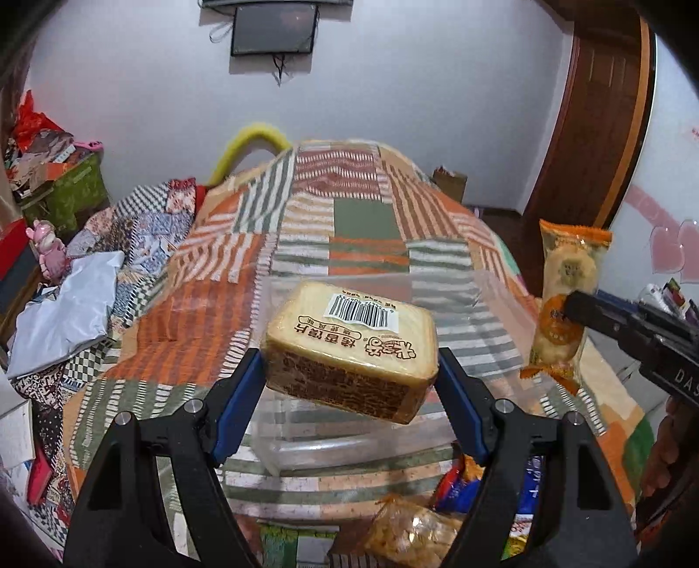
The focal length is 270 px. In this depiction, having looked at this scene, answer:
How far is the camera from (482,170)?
1.705 meters

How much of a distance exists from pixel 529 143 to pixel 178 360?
242.7cm

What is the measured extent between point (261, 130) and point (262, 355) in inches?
56.52

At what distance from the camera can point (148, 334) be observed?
272mm

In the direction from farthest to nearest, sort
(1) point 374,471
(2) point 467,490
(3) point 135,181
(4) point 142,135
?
(3) point 135,181 → (4) point 142,135 → (1) point 374,471 → (2) point 467,490

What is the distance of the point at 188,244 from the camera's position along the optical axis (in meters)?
0.421

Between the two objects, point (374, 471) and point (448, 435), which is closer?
point (374, 471)

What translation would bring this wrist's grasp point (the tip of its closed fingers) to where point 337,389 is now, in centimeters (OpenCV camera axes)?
(-0.5, 0.9, -2.8)

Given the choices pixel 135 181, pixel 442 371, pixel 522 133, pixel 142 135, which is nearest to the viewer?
pixel 442 371

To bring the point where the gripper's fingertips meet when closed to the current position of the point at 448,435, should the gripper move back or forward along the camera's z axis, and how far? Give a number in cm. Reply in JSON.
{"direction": "forward", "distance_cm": 6.3}

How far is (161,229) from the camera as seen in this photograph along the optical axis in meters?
0.682

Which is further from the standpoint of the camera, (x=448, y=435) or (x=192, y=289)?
(x=192, y=289)

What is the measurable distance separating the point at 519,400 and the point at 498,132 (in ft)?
6.404

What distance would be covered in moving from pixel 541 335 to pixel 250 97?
1484 mm

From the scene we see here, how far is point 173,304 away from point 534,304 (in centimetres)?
53.1

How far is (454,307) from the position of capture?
349 millimetres

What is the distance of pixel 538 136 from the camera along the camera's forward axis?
61.03 inches

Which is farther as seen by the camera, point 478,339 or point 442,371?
point 478,339

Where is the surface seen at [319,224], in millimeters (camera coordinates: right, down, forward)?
(-50, -92, 426)

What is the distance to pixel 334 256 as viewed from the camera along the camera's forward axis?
0.377 m

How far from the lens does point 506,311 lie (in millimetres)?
343

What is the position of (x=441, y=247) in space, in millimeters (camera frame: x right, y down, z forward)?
(150, -57, 425)

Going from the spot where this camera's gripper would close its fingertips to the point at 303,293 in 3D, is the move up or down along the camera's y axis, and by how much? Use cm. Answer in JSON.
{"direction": "up", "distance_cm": 2.9}

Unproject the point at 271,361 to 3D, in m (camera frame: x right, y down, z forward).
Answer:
(-0.032, 0.033, 0.103)

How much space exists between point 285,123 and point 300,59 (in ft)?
1.223

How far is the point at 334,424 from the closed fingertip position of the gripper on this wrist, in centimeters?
11.5

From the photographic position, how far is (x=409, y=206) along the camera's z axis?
497 millimetres
